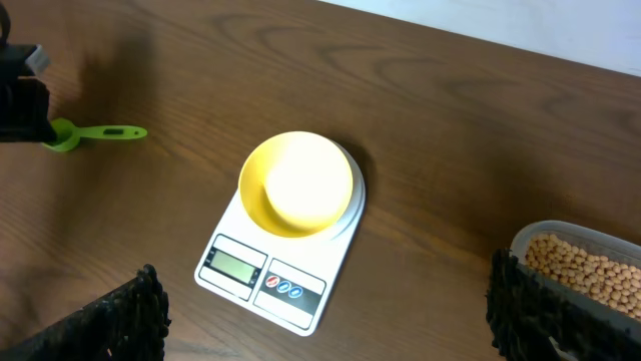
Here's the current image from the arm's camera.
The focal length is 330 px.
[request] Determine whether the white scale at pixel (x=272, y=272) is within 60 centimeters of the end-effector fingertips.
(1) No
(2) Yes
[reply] 2
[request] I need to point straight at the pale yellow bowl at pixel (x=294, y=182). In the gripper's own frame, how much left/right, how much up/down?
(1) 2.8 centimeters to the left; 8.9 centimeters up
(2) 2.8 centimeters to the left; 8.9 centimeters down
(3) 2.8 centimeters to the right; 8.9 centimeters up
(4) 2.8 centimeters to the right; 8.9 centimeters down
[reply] 2
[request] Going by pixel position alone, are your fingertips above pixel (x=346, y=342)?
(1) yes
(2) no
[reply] 1
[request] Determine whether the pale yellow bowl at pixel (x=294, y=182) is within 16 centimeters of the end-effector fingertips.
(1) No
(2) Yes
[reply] 1
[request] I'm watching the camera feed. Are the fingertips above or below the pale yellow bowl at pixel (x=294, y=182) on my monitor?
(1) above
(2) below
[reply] 2
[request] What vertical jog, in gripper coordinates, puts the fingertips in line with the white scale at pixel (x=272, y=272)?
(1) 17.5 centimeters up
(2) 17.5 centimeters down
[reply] 2
